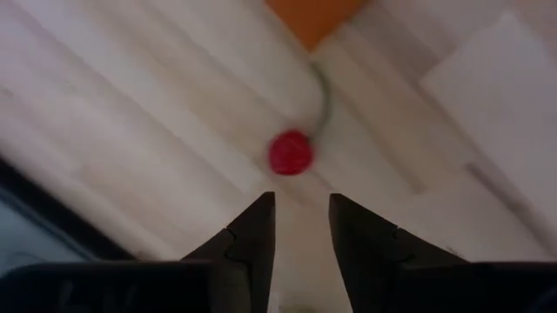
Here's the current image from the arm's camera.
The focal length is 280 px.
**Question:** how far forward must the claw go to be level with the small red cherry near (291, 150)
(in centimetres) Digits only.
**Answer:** 4.2

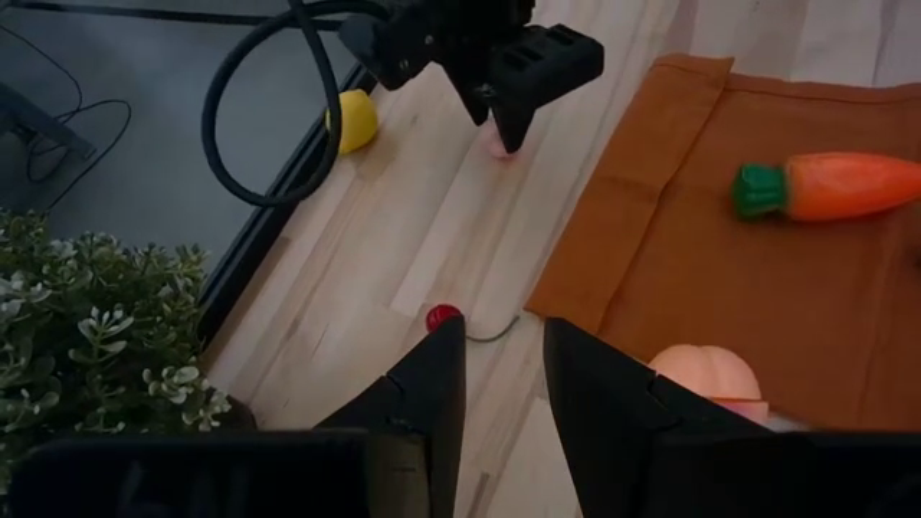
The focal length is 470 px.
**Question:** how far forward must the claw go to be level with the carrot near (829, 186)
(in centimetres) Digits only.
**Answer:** 15.3

